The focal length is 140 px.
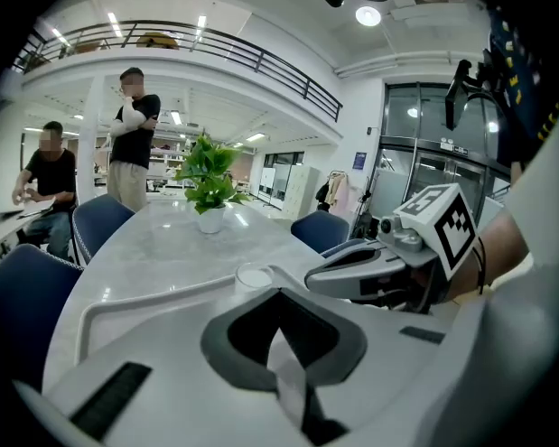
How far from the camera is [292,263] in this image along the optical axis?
0.405 m

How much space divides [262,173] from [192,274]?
612.7 cm

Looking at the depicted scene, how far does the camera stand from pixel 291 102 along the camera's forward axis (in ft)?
7.328

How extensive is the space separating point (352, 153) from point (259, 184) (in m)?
4.128

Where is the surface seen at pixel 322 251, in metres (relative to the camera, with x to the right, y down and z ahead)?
(0.262, 0.170, 0.798)

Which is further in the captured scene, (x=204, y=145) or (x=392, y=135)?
(x=392, y=135)

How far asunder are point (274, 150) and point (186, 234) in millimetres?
5908

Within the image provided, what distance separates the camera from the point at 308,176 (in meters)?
3.846

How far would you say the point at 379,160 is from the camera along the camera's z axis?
2862 mm

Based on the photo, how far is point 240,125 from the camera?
3.734 meters

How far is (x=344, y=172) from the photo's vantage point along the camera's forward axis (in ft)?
10.186

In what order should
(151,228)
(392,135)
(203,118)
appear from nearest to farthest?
1. (151,228)
2. (392,135)
3. (203,118)

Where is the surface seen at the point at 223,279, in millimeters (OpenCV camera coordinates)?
(-110, 111, 247)

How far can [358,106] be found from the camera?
270.2 centimetres

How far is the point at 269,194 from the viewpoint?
19.132ft

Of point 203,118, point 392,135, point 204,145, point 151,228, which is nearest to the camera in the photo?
point 204,145

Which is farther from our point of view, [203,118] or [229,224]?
[203,118]

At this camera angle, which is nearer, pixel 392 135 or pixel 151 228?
pixel 151 228

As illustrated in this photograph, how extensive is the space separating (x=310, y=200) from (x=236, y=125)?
3.477 metres

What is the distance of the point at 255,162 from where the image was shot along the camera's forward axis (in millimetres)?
6112

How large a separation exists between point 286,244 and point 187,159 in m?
0.430

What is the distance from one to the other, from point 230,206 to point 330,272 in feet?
2.739

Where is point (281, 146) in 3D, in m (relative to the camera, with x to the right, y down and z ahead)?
(0.079, -3.164, 5.185)
